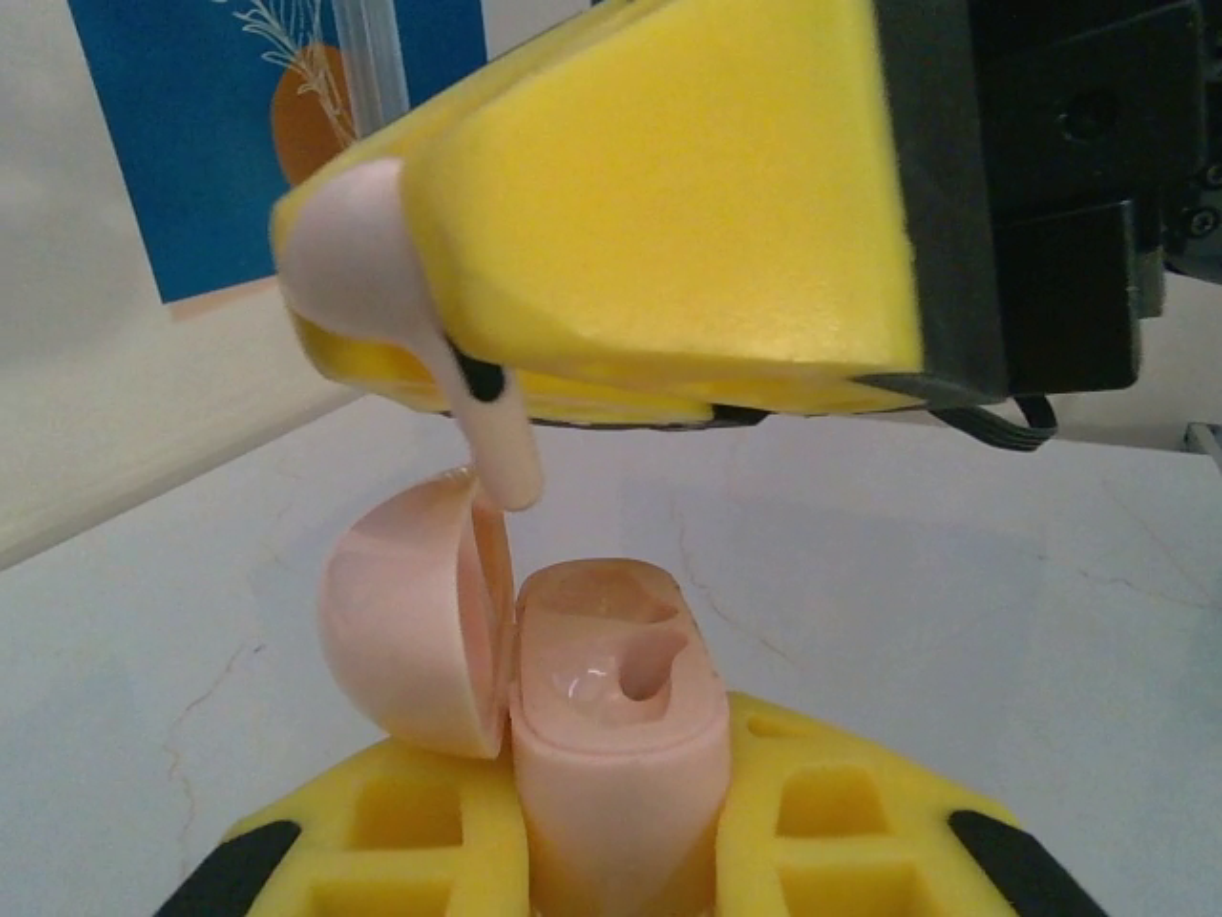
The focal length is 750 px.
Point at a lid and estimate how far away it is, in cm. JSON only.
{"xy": [417, 581], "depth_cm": 6.4}
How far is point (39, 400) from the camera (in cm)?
51.2
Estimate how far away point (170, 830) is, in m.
0.288
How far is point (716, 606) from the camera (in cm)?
39.8
